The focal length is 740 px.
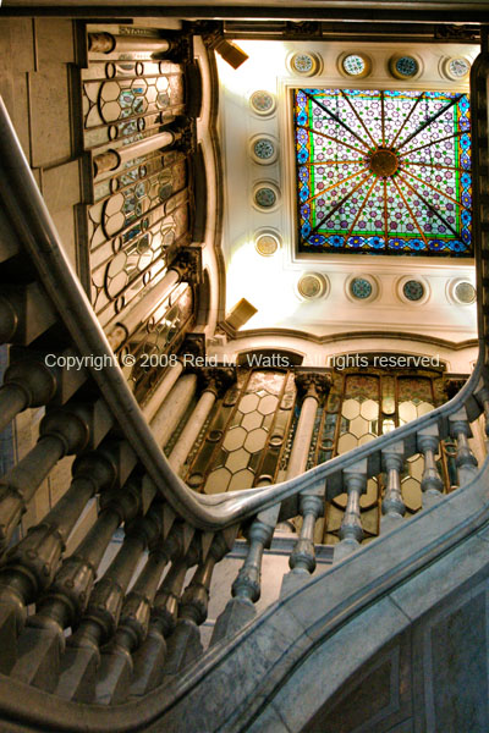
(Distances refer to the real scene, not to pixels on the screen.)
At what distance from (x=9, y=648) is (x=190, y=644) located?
1198 mm

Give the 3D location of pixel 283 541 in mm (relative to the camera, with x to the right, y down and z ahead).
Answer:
(322, 1468, 6164)

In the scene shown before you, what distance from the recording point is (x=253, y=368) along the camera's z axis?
12.0m

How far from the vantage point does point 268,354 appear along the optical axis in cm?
1216

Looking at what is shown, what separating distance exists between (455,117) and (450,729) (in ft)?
38.3

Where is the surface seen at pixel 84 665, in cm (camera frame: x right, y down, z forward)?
(-53, 99, 244)

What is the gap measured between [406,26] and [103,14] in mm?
5574

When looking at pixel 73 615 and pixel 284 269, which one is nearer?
pixel 73 615

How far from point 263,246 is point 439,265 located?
3152mm

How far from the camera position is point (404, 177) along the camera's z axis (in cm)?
1339

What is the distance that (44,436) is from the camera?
8.84ft

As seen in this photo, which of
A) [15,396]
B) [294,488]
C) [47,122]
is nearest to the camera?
[15,396]

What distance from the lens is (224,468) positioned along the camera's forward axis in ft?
31.7

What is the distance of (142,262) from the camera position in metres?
9.87

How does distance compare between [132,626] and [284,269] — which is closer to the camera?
[132,626]

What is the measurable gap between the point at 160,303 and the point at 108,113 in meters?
2.99

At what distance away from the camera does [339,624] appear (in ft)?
10.2

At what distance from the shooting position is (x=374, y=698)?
3131 millimetres

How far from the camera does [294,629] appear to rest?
3078 mm

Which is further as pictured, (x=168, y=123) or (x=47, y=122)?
(x=168, y=123)

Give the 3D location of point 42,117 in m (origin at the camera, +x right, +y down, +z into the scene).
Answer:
(-1.82, -2.24, 6.64)

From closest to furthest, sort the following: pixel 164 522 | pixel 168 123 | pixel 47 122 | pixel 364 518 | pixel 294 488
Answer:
pixel 164 522
pixel 294 488
pixel 47 122
pixel 364 518
pixel 168 123

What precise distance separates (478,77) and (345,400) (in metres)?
5.21
